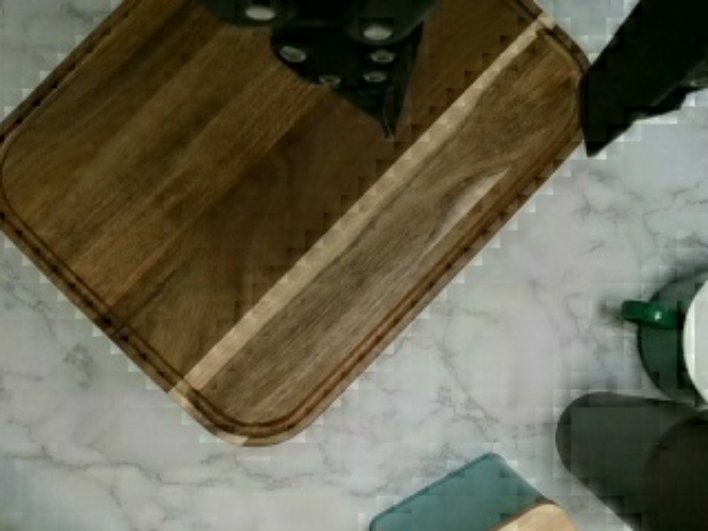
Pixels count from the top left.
1. Tell me the distance from the viewpoint to pixel <45, 390>. In mm, please.
509 mm
2. Say how far pixel <295, 474> is from pixel <492, 178>. In mm, please.
266 mm
3. Can you estimate how far pixel <178, 178> is from pixel <133, 326> (mm)?
113 mm
4. I'd like to know the distance between pixel <147, 375> and pixel <246, 74>. In mm, please.
233 mm
5. Need depth of pixel <492, 178> from the camera. In mm, please.
512 mm
